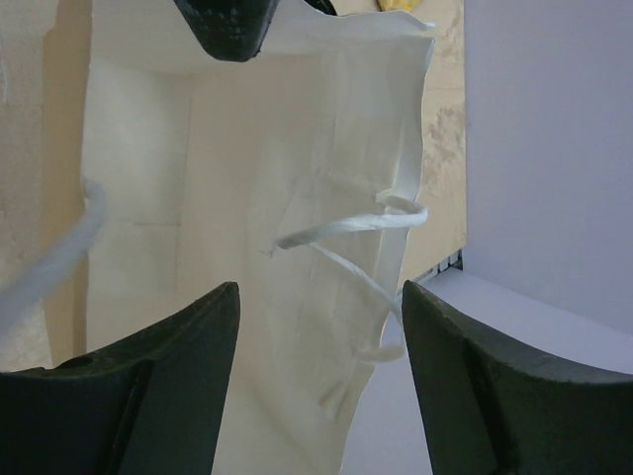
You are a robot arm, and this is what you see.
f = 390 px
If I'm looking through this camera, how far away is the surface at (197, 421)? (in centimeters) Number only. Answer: 10
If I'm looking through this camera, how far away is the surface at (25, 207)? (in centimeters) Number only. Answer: 30
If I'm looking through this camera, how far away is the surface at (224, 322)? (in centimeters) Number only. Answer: 12
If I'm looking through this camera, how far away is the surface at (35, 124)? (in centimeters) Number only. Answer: 29
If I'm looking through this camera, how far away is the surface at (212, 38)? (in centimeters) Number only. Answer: 8
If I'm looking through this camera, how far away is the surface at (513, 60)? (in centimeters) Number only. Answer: 51
